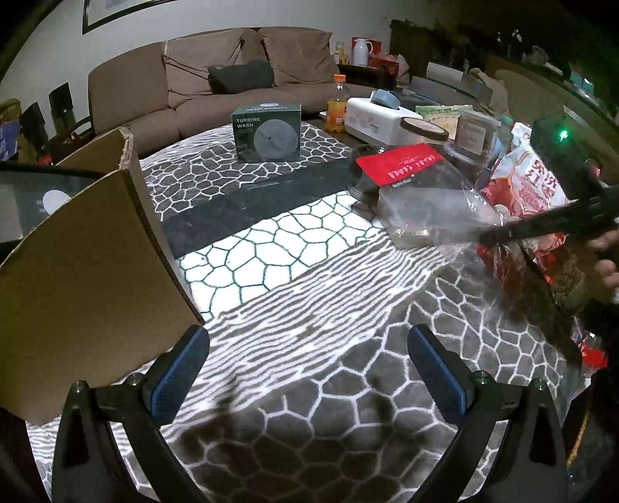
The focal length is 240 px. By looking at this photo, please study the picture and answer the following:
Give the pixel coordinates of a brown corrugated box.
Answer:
(89,248)

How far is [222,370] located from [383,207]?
0.822 ft

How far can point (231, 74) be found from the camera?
995mm

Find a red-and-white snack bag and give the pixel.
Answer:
(529, 182)

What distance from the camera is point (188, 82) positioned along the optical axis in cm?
97.2

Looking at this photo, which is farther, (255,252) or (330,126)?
(330,126)

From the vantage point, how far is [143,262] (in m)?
0.116

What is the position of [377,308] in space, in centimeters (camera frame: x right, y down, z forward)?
(6.1, 4.5, 20.9)

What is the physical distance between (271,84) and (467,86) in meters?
1.103

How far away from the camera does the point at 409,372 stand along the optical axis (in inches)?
6.49

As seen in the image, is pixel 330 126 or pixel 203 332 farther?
pixel 330 126

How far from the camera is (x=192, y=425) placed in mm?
131

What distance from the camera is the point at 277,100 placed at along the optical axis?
0.988 m

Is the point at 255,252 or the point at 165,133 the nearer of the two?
the point at 255,252

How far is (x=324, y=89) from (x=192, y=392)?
146.6 centimetres

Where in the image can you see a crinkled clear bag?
[515, 278]

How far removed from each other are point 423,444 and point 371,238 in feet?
0.729

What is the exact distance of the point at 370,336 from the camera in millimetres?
190

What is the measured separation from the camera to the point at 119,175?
8.1 centimetres

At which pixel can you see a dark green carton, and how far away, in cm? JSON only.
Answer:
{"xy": [266, 131], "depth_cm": 35.9}

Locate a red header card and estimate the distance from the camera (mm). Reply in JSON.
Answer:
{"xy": [401, 165], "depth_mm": 267}

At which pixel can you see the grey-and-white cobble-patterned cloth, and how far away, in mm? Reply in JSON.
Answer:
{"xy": [309, 294], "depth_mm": 219}

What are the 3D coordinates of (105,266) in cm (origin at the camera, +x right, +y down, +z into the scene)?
(-11.2, 0.4, 9.6)
